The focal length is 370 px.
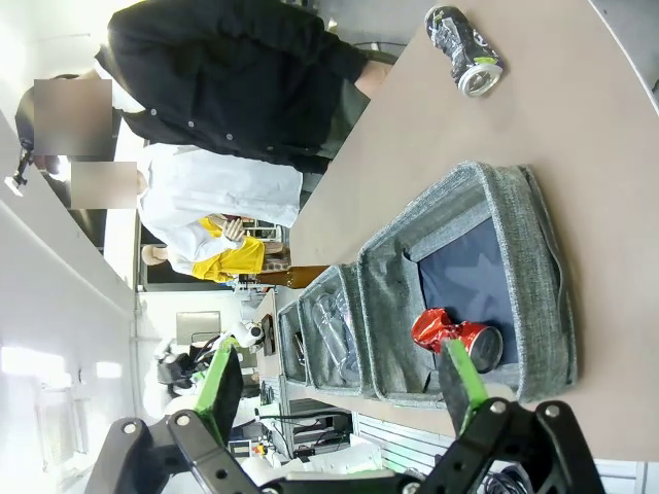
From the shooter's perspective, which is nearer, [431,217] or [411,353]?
[431,217]

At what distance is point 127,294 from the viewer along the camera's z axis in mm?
4897

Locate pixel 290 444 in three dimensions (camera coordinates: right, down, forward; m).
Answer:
(-0.247, 1.192, 2.118)

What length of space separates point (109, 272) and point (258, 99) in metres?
4.46

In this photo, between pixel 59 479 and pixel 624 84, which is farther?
pixel 59 479

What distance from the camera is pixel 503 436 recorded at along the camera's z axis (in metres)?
0.09

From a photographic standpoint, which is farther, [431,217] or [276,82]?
[276,82]

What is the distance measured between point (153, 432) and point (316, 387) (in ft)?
2.39

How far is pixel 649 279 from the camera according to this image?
0.700 ft

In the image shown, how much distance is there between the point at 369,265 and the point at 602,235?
34.1 centimetres

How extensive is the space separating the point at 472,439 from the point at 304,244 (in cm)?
108.1

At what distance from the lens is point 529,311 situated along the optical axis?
0.862ft

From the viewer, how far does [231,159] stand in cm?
137.4

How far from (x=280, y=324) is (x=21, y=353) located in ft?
6.83

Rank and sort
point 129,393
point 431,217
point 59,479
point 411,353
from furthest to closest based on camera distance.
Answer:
1. point 129,393
2. point 59,479
3. point 411,353
4. point 431,217

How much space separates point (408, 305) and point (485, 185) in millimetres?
287

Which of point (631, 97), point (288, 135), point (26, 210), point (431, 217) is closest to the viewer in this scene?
point (631, 97)

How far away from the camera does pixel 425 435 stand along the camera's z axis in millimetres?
758

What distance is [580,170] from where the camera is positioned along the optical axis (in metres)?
0.28

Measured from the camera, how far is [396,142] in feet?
1.97

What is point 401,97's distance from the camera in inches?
22.55

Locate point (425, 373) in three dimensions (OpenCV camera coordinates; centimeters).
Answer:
(13.6, 16.9, 49.9)

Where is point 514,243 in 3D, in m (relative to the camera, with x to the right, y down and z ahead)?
(0.148, -0.009, 0.275)
